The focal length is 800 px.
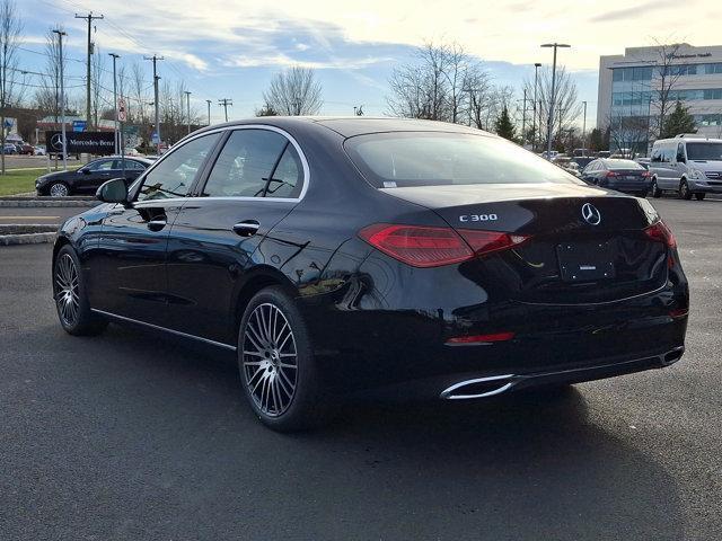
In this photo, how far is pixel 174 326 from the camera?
16.4 ft

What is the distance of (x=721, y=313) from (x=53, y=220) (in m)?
13.1

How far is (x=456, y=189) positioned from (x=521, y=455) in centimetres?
132

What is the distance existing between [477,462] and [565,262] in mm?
1028

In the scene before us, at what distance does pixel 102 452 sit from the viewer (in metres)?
3.89

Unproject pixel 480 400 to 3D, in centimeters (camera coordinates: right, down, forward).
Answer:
(53, 58, 354)

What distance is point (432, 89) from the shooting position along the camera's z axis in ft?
101

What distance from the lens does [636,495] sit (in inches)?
133

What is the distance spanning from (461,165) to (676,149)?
87.4ft

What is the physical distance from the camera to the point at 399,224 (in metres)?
3.54

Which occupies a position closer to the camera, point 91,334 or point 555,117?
point 91,334

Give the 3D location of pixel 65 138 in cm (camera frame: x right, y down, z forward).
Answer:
(-1385, -622, 3762)

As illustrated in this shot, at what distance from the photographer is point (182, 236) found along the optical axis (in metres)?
4.86

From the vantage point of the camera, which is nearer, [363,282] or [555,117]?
[363,282]

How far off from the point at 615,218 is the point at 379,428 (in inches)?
63.7

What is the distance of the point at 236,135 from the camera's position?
4926 millimetres

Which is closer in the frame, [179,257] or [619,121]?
[179,257]

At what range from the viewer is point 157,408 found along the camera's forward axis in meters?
4.57

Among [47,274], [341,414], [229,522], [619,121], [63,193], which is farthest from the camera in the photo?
[619,121]

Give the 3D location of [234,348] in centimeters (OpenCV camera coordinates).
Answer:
(-71, 44, 450)

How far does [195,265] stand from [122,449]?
3.95 feet

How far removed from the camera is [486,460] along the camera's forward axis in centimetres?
380

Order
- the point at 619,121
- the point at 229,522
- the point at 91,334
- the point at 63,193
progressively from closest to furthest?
1. the point at 229,522
2. the point at 91,334
3. the point at 63,193
4. the point at 619,121
